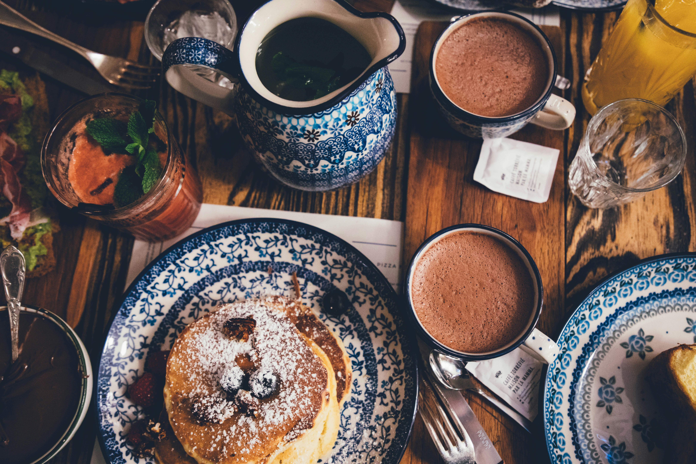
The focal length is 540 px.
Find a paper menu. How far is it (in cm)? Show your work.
Pixel: (341, 226)
Endpoints: (136, 240), (401, 236)
Span in pixels = √((401 - 136)² + (240 - 236)²) = 265 px
Real span ≈ 18.8 cm
Distance from the camera = focal length × real span / span in pixels = 540 × 18.8 / 265 = 38.3 cm
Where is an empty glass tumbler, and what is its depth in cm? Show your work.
Pixel: (626, 154)
Endpoints: (573, 193), (674, 117)
Span in pixels = √((674 - 573)² + (193 - 117)²) = 126 px
Real span ≈ 8.8 cm
Distance from the camera = focal length × real span / span in pixels = 540 × 8.8 / 126 = 37.7 cm
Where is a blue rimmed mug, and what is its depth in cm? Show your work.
Pixel: (529, 331)
Endpoints: (420, 245), (554, 359)
Span in pixels = √((554 - 420)² + (359 - 245)²) = 176 px
Real span ≈ 10.6 cm
Distance from the camera = focal length × real span / span in pixels = 540 × 10.6 / 176 = 32.5 cm
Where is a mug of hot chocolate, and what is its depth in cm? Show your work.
Pixel: (477, 295)
Endpoints: (420, 247), (553, 360)
Span in pixels = √((553 - 420)² + (360 - 247)²) = 175 px
Real span ≈ 10.8 cm
Distance from the camera = focal length × real span / span in pixels = 540 × 10.8 / 175 = 33.3 cm
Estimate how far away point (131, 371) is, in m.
0.353
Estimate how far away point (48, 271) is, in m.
0.379
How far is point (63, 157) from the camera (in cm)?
34.1
